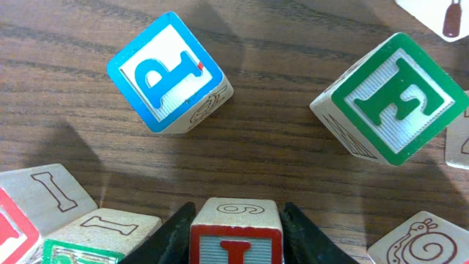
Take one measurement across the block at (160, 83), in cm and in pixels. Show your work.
Physical span ≈ 2.9 cm
Opposite edges: (133, 106), (204, 50)
Span in the image = √((204 - 133)² + (106 - 50)²) = 90 px
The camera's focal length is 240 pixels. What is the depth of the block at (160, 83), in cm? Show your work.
Depth = focal length · physical span / span in the image = 240 · 2.9 / 90 = 7.7 cm
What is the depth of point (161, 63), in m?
0.076
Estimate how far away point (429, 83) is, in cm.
6.9
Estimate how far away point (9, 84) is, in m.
0.115
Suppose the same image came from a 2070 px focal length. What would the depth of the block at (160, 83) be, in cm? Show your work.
Depth = focal length · physical span / span in the image = 2070 · 2.9 / 90 = 66.7 cm
